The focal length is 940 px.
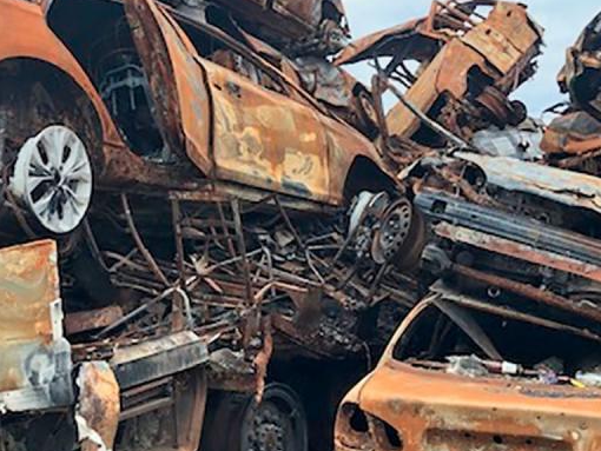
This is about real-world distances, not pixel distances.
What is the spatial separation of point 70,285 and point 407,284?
2685mm

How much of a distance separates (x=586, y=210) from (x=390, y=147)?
3611 mm

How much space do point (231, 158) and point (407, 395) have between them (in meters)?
2.35

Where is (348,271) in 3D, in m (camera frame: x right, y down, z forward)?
(0.37, 0.36, 7.34)

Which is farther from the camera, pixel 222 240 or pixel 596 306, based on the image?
pixel 222 240

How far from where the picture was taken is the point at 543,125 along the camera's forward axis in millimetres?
12381

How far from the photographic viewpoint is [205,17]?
9.25m

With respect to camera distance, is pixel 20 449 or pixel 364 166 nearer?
pixel 20 449

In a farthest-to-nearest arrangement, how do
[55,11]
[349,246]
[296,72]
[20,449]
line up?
[296,72] → [349,246] → [55,11] → [20,449]

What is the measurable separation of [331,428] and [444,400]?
298cm

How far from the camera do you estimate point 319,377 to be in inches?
301

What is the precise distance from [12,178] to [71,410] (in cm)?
131

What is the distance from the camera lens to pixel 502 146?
11.8 m

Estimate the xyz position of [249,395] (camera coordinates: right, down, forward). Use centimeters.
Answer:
(-34, 112, 622)

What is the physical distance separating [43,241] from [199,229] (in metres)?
1.82

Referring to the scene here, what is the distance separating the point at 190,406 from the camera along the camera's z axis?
18.4 ft

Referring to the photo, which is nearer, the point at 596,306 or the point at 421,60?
the point at 596,306

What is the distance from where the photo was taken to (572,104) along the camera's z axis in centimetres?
1159

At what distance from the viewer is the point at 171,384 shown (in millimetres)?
5527

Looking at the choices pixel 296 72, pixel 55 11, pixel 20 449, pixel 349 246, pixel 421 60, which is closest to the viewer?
pixel 20 449

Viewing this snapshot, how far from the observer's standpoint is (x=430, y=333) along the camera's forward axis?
19.8 ft

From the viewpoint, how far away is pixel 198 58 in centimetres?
639

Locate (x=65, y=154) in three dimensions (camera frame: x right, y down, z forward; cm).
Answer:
(-135, -40, 532)
